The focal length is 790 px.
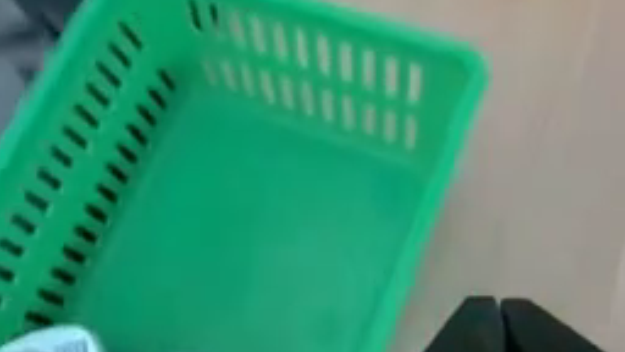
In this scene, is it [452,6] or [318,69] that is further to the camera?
[452,6]

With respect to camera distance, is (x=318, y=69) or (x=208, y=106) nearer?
(x=318, y=69)

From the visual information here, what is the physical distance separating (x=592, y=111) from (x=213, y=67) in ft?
0.41

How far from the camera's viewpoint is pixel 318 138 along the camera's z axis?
26.0 centimetres

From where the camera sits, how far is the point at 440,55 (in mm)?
205

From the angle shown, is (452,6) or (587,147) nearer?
(587,147)

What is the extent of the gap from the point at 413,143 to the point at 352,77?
2.9cm

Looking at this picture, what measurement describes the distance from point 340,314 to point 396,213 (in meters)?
0.04

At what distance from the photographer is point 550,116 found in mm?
254

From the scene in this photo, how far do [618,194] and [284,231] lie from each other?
10.7 centimetres

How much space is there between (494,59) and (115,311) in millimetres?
146

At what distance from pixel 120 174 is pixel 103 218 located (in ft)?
0.05

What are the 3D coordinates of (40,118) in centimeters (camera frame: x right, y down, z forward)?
(-7.0, -1.5, 21.7)

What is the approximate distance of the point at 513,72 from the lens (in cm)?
26.2

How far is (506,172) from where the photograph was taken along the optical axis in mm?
250

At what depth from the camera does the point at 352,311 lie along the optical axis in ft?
0.78

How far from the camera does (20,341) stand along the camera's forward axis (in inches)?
8.33

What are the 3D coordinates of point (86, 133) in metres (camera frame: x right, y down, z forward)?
(-0.063, -0.012, 0.234)

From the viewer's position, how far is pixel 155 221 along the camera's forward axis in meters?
0.26

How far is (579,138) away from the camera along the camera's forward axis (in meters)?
0.25

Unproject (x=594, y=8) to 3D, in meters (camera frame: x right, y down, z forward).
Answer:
(0.099, -0.059, 0.266)
